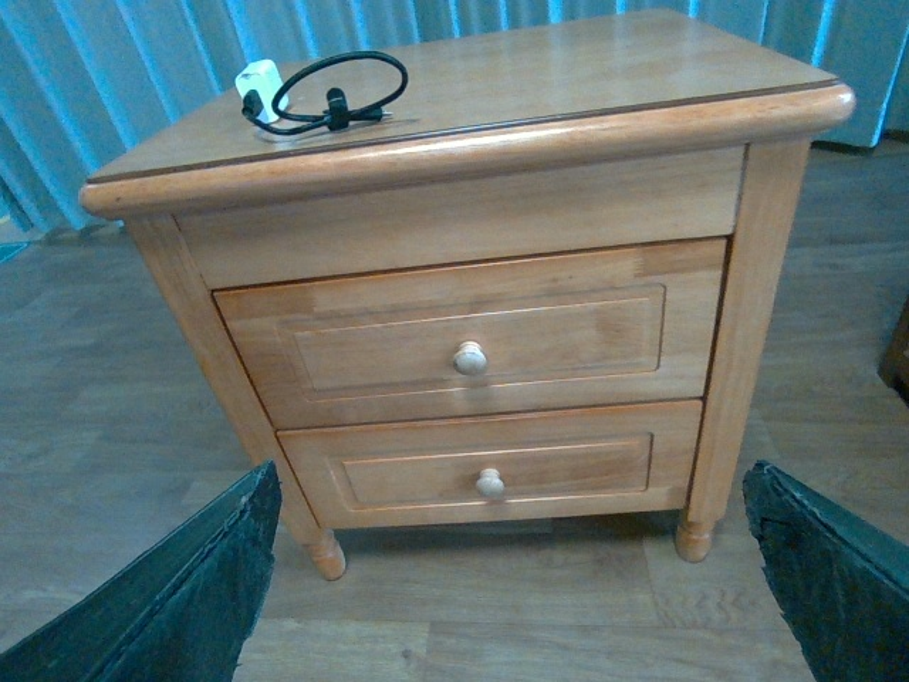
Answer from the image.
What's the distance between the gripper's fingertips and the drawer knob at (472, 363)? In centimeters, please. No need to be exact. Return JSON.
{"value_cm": 33}
